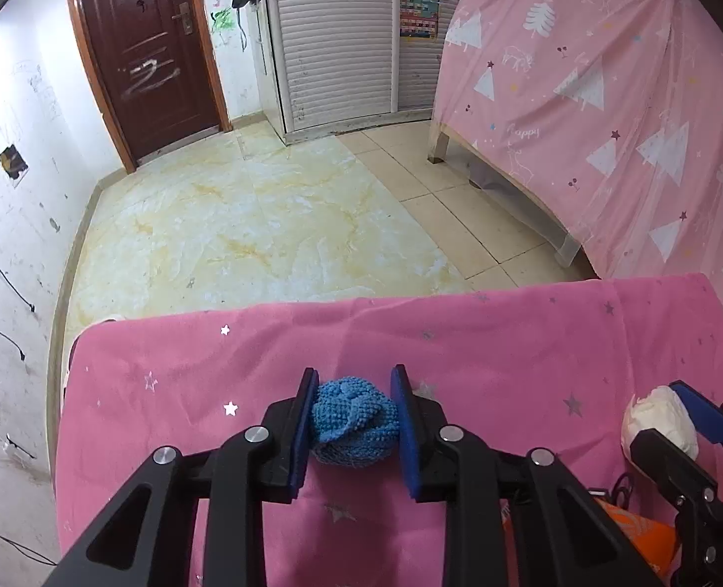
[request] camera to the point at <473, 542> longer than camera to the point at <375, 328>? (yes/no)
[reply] no
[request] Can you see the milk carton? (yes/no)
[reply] no
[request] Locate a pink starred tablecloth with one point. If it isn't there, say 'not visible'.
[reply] <500, 361>
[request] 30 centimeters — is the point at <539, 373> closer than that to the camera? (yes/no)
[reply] yes
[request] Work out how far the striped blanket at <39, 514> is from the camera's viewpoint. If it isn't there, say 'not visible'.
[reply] not visible
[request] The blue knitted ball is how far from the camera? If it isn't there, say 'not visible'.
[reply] 9.0 centimeters from the camera.
